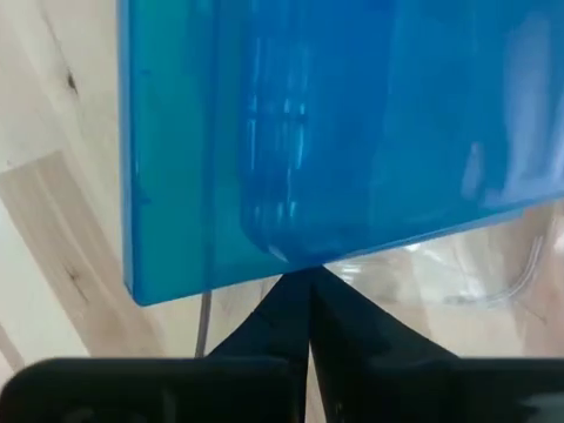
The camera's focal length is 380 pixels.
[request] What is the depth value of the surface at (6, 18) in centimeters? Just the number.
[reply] 15.7
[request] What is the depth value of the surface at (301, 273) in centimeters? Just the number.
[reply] 9.9
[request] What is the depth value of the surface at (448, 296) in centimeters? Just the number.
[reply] 20.3
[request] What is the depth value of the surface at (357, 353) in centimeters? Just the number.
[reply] 6.2
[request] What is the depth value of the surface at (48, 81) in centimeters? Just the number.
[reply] 16.4
